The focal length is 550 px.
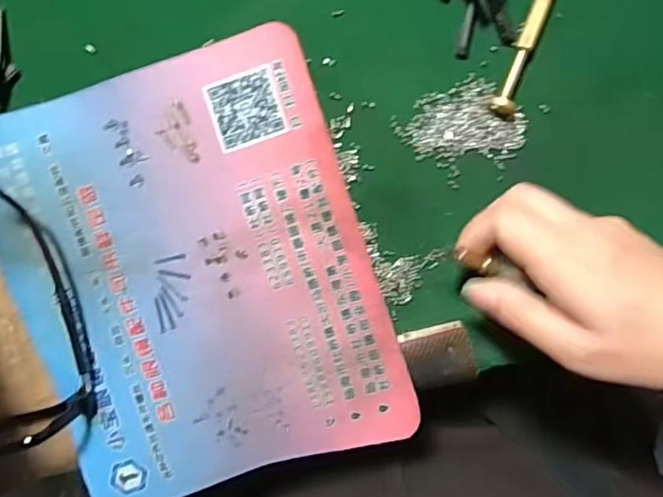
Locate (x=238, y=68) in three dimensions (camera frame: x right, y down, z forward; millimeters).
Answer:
(-51, -99, 294)

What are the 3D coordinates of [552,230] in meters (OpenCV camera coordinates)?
(0.094, -0.008, 0.239)

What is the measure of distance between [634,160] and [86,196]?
0.304 m

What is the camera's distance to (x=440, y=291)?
31.1 cm

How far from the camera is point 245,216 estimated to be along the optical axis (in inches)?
11.96

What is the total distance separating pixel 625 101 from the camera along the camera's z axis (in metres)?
0.303

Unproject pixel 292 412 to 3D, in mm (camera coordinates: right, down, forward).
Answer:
(-23, 92, 316)

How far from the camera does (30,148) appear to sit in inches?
11.51

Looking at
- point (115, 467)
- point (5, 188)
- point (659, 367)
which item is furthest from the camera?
point (115, 467)

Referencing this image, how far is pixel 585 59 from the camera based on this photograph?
30.0cm

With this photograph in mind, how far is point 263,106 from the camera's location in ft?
0.974

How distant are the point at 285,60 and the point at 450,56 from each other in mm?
90

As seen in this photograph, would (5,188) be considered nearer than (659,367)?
No

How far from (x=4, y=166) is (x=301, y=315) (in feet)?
0.597

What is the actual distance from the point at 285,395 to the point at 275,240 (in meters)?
0.087

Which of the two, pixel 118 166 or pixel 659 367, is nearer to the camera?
pixel 659 367

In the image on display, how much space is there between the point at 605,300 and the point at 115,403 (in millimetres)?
259

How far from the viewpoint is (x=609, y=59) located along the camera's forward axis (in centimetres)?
30.1

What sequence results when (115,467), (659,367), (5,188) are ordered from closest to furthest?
(659,367) < (5,188) < (115,467)

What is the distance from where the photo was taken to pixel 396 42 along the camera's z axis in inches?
11.67

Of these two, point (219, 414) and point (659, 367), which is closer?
point (659, 367)

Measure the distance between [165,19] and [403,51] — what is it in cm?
13.3

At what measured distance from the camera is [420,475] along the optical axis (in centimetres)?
39.4
